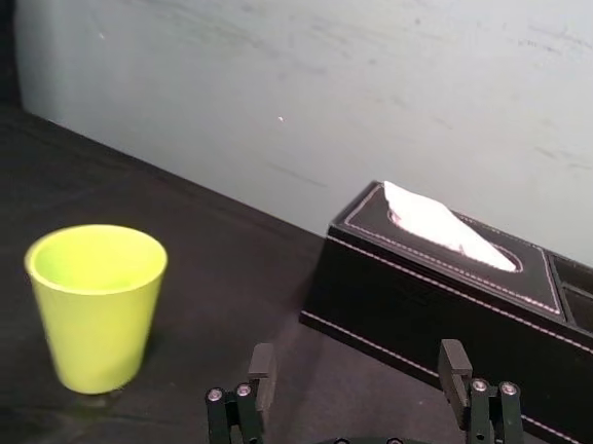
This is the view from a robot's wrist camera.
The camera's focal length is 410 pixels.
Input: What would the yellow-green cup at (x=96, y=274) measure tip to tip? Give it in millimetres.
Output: 94 mm
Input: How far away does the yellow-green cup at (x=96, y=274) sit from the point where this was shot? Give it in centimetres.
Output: 24.0 cm
